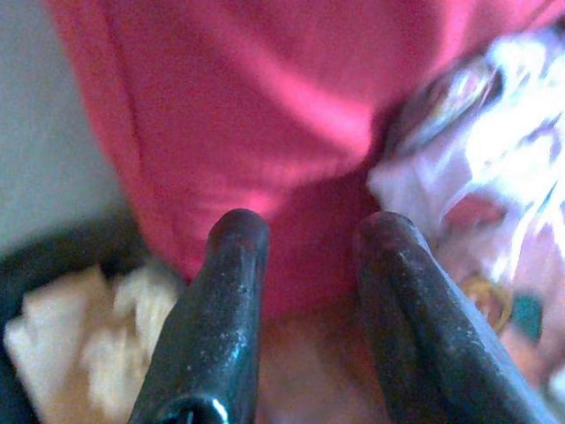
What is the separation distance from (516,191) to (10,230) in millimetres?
584

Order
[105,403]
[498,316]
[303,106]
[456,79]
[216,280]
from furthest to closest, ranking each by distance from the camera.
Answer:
[105,403]
[498,316]
[456,79]
[303,106]
[216,280]

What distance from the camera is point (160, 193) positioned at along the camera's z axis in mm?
309

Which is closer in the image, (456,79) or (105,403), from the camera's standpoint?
(456,79)

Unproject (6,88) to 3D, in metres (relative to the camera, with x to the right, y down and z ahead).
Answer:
(-0.242, -0.108, 0.310)

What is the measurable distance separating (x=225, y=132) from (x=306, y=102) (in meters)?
0.060

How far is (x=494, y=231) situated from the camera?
36.2cm

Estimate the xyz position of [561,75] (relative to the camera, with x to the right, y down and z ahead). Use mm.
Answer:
(273, -134, 346)

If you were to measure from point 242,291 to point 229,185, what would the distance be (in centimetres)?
24.8

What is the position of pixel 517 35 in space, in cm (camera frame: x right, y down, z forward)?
(21.4, -16.0, 32.1)

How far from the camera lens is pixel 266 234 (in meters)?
0.096

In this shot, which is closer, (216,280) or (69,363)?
(216,280)

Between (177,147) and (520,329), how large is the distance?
13.97 inches

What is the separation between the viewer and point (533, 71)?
0.338 meters

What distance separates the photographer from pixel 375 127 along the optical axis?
32.9 cm

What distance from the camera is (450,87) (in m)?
0.306

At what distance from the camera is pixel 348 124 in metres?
0.300

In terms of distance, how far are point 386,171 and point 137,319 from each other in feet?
1.439

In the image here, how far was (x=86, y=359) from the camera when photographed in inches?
20.70

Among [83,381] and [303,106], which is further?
[83,381]

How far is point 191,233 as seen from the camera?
0.367 m

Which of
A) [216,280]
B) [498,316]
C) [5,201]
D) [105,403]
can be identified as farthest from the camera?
[105,403]

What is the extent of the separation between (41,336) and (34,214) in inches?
7.54
